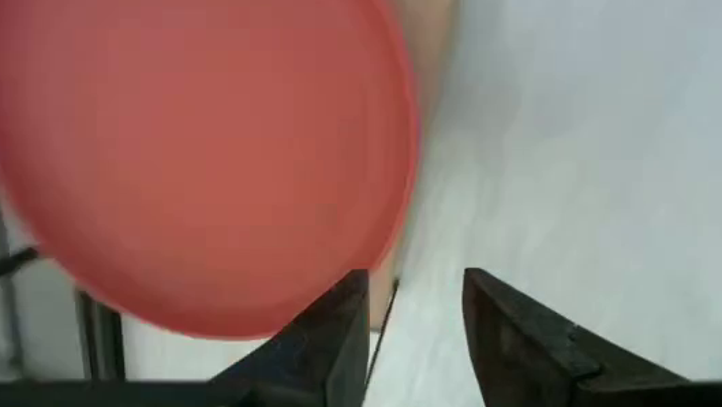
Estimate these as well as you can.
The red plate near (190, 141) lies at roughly 8.6 inches from the camera.
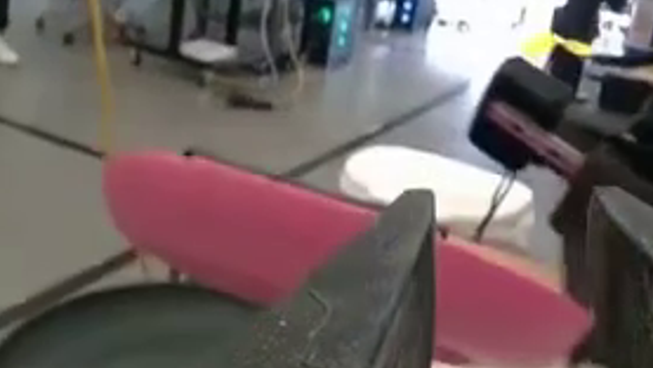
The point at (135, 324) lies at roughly 20.3 inches from the camera.
